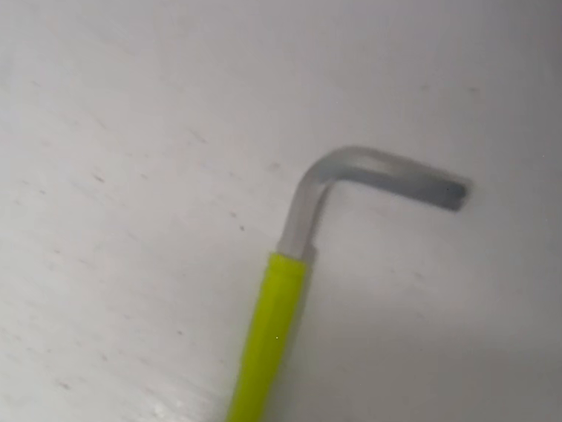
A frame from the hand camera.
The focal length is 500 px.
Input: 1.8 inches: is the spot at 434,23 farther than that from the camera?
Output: yes
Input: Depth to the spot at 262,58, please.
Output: ~110 millimetres
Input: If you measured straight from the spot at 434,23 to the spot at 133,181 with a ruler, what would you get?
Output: ~69 millimetres
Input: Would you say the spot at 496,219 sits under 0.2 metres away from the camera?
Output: yes
